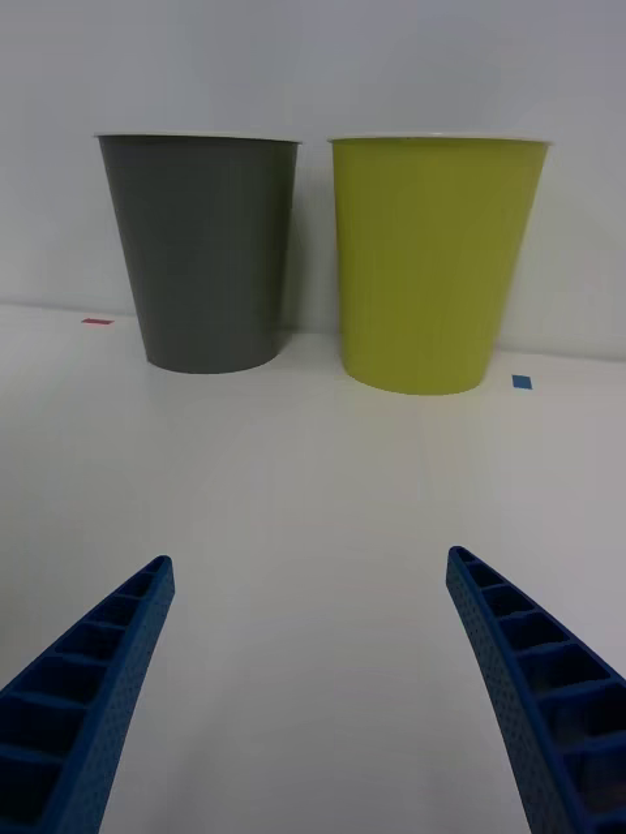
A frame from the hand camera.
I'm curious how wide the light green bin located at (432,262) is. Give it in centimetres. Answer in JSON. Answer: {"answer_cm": 17.0}
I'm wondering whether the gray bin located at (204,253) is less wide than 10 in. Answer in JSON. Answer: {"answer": true}
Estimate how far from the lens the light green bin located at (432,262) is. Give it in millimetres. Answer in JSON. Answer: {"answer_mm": 451}
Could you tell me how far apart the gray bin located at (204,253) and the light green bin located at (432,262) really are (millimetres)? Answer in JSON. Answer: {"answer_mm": 214}
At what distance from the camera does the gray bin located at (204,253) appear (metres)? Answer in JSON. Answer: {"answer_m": 0.489}
